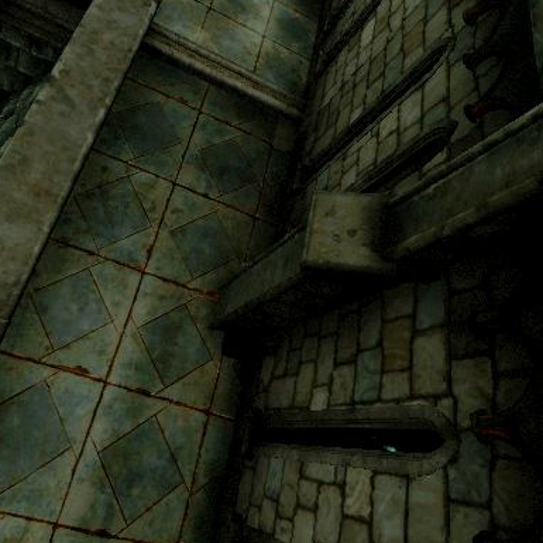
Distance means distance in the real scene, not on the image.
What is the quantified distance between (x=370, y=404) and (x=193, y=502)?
8.41 ft

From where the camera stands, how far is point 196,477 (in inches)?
193

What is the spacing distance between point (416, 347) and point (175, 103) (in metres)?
4.81

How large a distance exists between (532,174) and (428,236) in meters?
0.66

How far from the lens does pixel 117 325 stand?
494cm

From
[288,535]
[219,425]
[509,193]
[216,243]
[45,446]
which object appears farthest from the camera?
[216,243]

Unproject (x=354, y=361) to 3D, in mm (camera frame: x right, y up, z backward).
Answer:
(621, -680, -3645)

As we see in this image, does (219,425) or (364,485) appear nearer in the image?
(364,485)

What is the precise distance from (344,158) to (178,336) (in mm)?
2774

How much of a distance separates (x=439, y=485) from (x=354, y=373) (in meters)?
1.09

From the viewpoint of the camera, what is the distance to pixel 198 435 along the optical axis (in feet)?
16.5

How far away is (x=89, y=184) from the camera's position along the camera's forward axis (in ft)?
17.2

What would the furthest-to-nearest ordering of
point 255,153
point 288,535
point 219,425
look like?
point 255,153, point 219,425, point 288,535

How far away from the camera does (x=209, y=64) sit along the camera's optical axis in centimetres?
653

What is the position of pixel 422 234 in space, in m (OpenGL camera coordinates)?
(0.91, 0.24, -2.87)

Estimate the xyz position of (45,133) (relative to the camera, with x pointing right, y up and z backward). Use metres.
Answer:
(-2.41, 1.48, -4.49)

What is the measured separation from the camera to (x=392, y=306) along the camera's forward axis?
344 centimetres

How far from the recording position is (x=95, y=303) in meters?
4.89

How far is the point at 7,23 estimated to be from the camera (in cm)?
565

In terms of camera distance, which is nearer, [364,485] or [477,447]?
[477,447]

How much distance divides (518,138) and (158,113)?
477 centimetres

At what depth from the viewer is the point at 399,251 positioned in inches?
120
